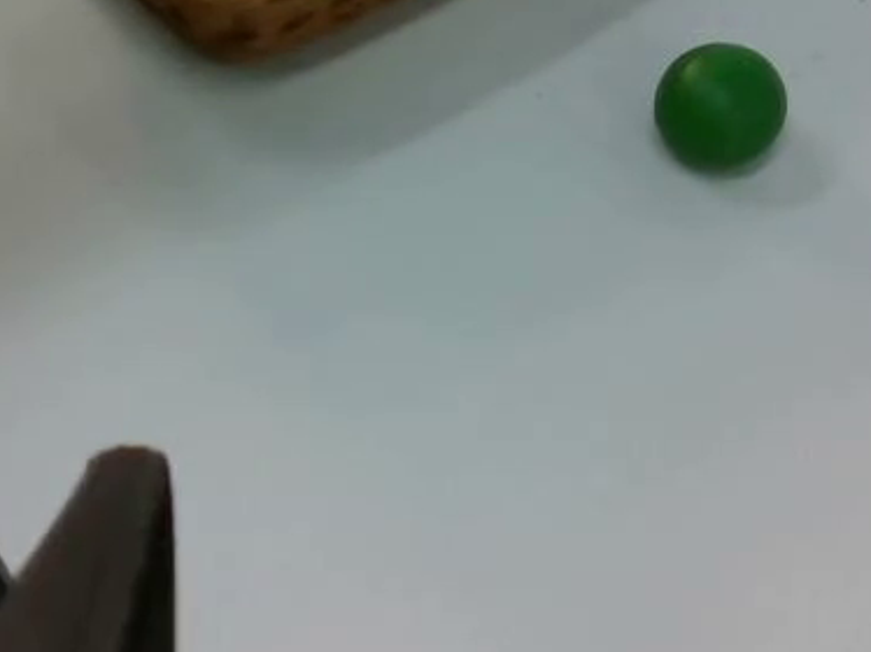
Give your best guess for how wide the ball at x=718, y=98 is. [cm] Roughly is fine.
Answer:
4 centimeters
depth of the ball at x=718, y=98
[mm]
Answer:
487 millimeters
